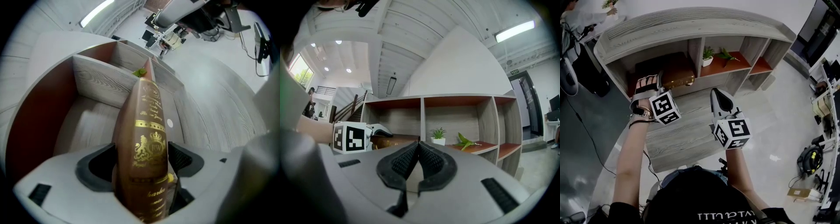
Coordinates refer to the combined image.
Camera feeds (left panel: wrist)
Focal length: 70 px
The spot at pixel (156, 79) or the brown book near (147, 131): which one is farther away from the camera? The spot at pixel (156, 79), I'd say.
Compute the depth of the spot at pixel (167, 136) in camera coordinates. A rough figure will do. The depth is 0.29 m.
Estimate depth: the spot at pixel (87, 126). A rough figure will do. Roughly 0.15 m from the viewpoint.
